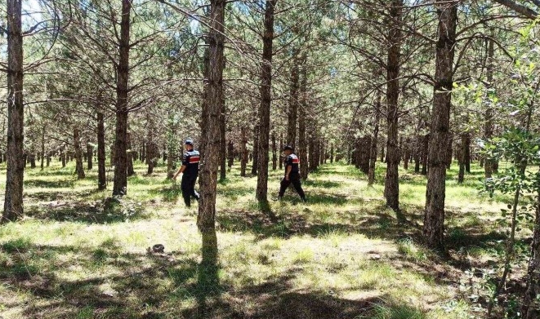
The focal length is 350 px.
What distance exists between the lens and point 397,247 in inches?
252

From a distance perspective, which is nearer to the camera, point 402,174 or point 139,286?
point 139,286

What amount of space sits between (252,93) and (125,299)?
17.1ft

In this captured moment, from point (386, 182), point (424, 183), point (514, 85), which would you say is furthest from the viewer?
point (424, 183)

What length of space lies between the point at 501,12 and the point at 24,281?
8689 mm

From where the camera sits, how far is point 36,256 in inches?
224

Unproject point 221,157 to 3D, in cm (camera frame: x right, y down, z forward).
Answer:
(-244, -9, 1813)

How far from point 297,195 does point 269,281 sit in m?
7.34

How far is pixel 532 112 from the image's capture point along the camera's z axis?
9.09 ft

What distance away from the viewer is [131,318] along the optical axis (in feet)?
12.9

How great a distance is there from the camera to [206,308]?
420 centimetres

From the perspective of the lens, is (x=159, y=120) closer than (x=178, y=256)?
No

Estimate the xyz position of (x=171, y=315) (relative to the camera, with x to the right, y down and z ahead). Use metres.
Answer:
(-1.10, 1.74, 4.02)

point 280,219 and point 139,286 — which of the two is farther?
point 280,219

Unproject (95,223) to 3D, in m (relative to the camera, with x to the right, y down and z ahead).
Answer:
(-3.88, 1.44, 8.07)

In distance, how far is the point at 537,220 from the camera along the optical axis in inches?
119

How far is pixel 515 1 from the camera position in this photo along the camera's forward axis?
3747 mm

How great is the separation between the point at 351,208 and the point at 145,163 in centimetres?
3714

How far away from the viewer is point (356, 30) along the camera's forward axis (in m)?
7.26

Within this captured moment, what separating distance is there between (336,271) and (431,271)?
148 centimetres

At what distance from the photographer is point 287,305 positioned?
424cm

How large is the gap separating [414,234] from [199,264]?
4.49 meters

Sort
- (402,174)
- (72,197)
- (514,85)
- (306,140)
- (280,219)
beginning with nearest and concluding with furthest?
(514,85) → (280,219) → (72,197) → (306,140) → (402,174)
